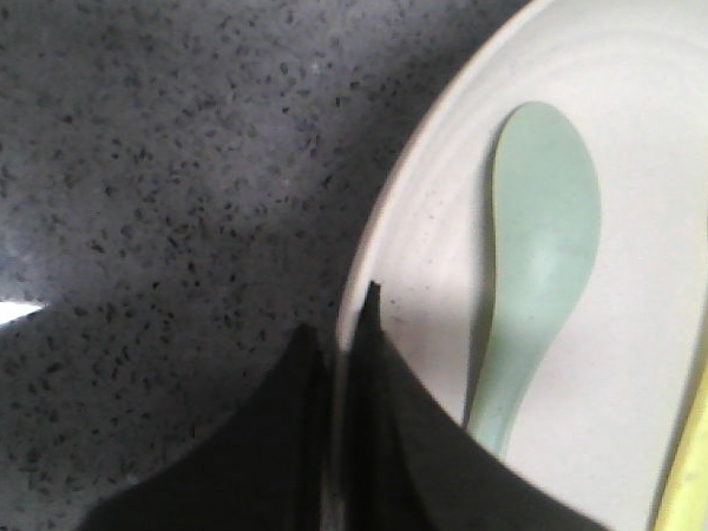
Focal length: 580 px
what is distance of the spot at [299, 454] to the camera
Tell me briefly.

7.5 centimeters or so.

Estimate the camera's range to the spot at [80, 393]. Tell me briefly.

I'd say 13.8 centimeters.

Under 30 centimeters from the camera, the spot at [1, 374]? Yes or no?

yes

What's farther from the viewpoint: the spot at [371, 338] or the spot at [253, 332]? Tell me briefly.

That's the spot at [253, 332].

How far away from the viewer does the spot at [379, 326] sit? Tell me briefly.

The depth is 11.4 centimeters.

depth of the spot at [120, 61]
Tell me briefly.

13.5 centimeters, roughly.

